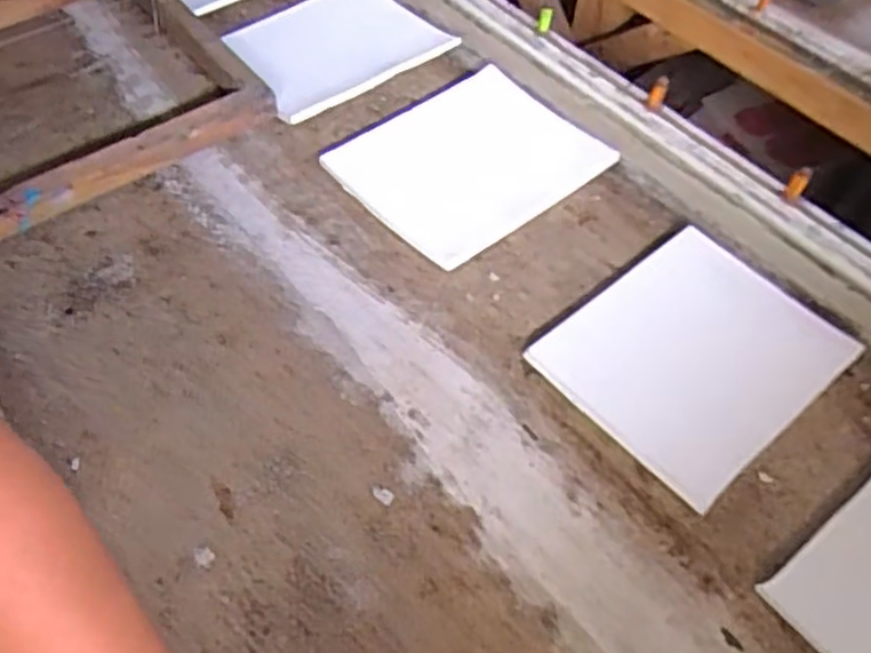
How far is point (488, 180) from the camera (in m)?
0.928
